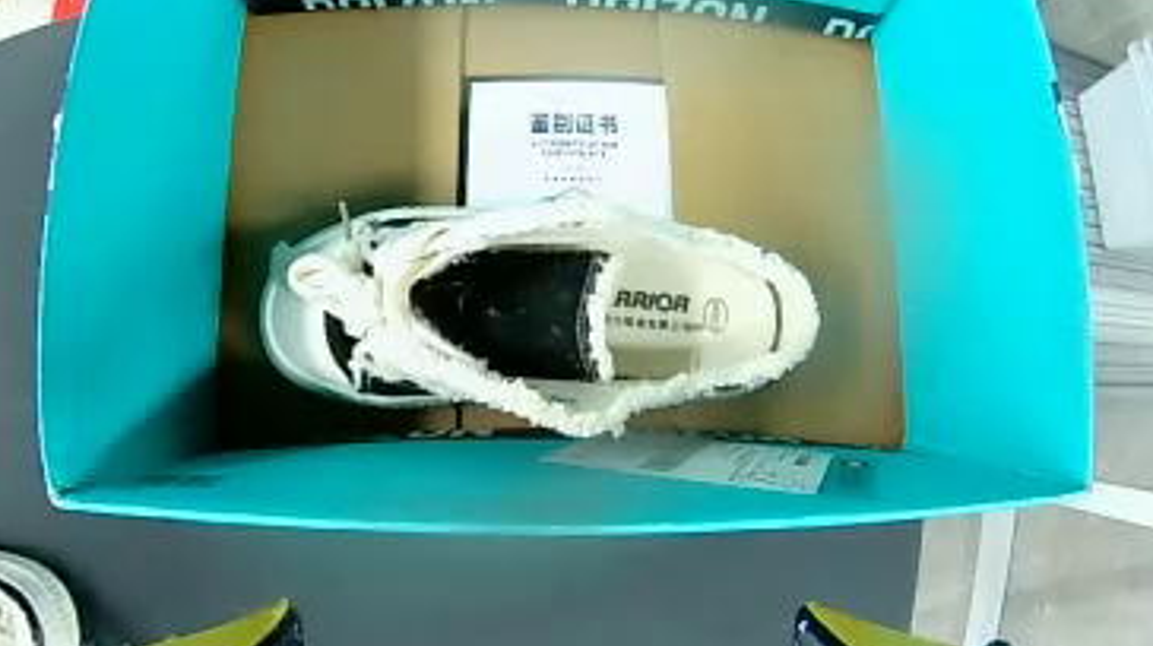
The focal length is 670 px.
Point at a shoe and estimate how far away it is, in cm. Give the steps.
Position in the image: (574, 315)
Edges: (524, 418), (557, 202)
Apparent size = √((557 − 524)² + (418 − 202)²) = 219 px
Actual size ≈ 8.3 cm
Depth = focal length × actual size ÷ apparent size = 670 × 8.3 ÷ 219 = 25.4 cm
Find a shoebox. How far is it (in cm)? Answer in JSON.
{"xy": [286, 36], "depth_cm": 34.1}
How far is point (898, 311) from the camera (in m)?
0.35
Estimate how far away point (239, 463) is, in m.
0.28
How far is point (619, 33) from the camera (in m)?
0.34
